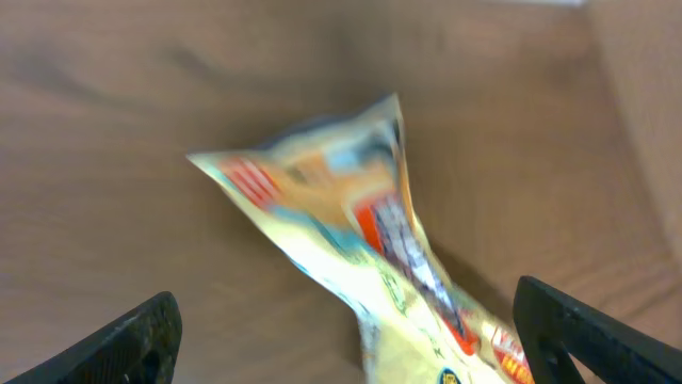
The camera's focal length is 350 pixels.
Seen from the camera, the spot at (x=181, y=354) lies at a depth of 186 millimeters.
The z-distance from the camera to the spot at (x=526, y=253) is 265 millimeters.
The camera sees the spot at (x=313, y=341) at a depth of 206 millimeters.
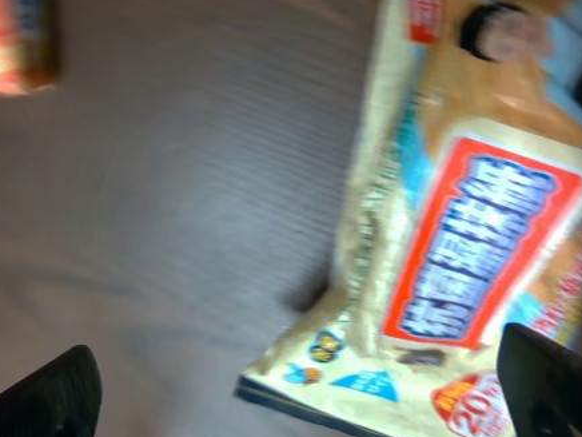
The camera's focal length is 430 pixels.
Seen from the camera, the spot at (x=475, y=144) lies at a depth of 146 millimeters.
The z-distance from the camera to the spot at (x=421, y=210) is 161 millimeters.
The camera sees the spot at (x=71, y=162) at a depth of 239 millimeters.
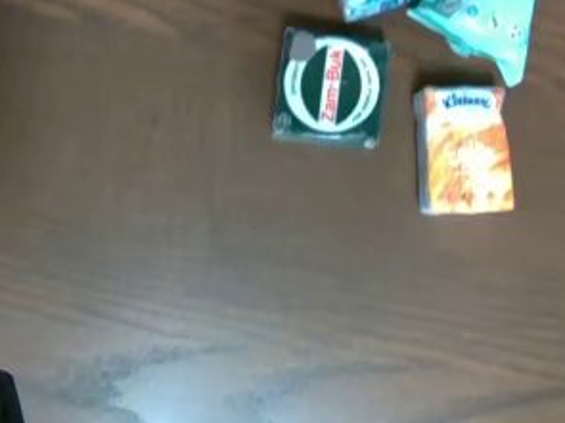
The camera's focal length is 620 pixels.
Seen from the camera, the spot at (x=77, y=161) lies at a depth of 376 millimeters.
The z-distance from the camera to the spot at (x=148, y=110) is 378 millimeters.
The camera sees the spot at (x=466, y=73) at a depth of 385 millimeters.
